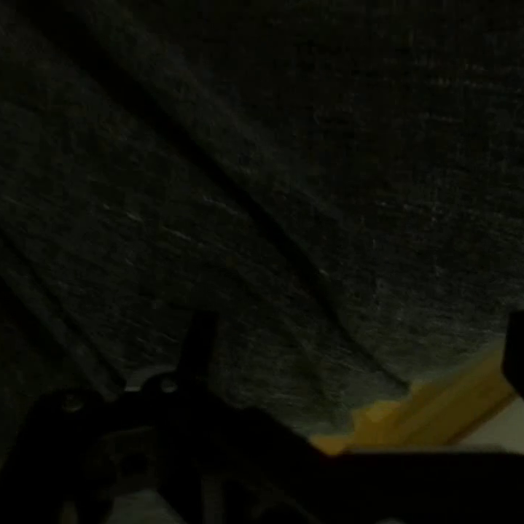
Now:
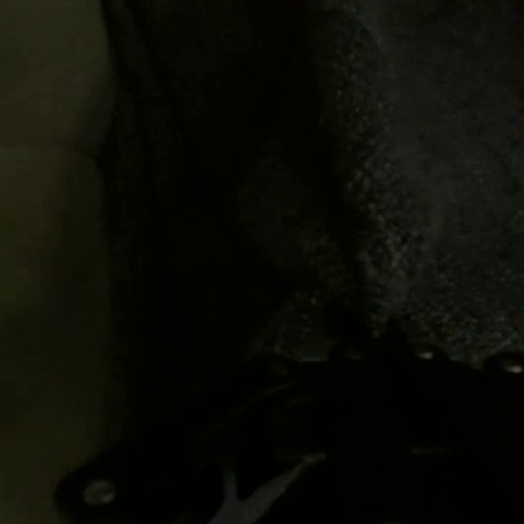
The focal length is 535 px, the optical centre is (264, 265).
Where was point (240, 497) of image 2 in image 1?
on the gripper
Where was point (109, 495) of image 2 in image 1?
on the gripper
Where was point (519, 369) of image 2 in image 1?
on the gripper
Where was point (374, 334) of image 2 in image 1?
on the gripper
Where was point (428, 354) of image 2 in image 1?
on the gripper
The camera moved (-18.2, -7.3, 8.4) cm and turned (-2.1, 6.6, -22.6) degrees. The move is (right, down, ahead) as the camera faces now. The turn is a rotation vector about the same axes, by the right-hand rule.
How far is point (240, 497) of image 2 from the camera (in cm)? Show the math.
In image 1: it moves with the camera, so can't triangulate
Estimated depth ≈ 11.2 cm
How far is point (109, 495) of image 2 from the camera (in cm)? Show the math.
In image 1: it moves with the camera, so can't triangulate
Estimated depth ≈ 8.4 cm
